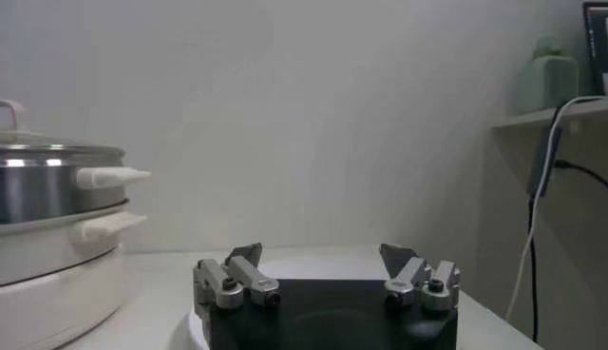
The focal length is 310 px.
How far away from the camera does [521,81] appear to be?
772 millimetres

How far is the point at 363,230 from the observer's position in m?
0.752

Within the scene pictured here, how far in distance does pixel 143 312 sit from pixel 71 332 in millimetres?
91

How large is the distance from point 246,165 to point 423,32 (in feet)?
1.727

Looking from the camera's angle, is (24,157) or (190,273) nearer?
(24,157)

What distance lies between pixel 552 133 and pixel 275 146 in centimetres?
53.3

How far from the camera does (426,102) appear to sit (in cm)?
75.4

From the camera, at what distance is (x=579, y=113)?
0.549m

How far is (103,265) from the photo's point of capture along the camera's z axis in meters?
0.390

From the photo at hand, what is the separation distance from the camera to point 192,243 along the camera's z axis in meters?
0.710

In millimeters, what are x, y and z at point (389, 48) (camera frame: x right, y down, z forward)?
(196, -302, 737)

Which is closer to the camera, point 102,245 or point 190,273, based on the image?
point 102,245

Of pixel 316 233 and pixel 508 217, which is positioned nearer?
pixel 316 233

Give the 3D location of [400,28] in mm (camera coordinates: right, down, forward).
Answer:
(221, -352, 736)

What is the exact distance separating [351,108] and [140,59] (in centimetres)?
48.4

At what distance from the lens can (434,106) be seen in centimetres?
75.7

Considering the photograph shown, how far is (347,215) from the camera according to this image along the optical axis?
746 mm

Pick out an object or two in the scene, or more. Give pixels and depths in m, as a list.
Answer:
- steamer (47, 185): 0.319 m
